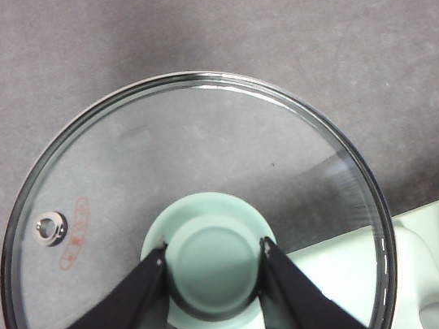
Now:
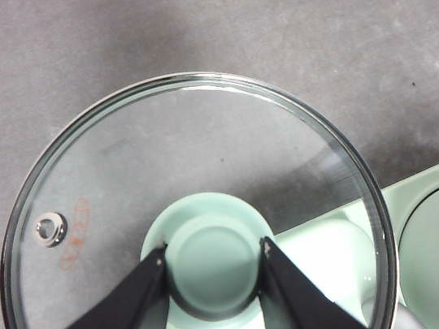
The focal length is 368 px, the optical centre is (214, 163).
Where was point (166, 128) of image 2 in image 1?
[221, 131]
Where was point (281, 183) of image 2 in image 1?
[330, 190]
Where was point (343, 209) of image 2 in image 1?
[400, 218]
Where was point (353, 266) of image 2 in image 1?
[411, 273]
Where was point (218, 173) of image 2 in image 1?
[269, 177]
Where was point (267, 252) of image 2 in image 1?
on the gripper
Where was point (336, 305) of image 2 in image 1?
on the gripper
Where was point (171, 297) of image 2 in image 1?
moved
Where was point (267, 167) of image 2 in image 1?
[317, 174]
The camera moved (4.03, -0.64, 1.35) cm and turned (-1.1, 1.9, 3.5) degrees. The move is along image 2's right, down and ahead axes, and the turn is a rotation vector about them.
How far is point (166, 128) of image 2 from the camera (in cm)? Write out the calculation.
Same point in image 1: (221, 131)
Lens distortion: small
Corrected for the turn = (221, 131) rotated by (1.1, -1.9, -3.5) degrees = (207, 124)
Shift in x = 207 - 166 = 41 px
Pixels from centre = 207 - 214 = -7 px
Depth = (focal length * move right - pixels from centre * move ahead) / shift = (368 * 4.03 - (-7) * 1.35) / 41 = (1483.04 - (-9.45)) / 41 = 1492.49 / 41 = 36.4 cm
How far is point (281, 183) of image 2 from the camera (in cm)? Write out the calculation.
Same point in image 1: (330, 190)
Lens distortion: small
Corrected for the turn = (330, 190) rotated by (1.1, -1.9, -3.5) degrees = (318, 176)
Shift in x = 318 - 281 = 37 px
Pixels from centre = 318 - 214 = 104 px
Depth = (focal length * move right - pixels from centre * move ahead) / shift = (368 * 4.03 - 104 * 1.35) / 37 = (1483.04 - 140.4) / 37 = 1342.64 / 37 = 36.3 cm
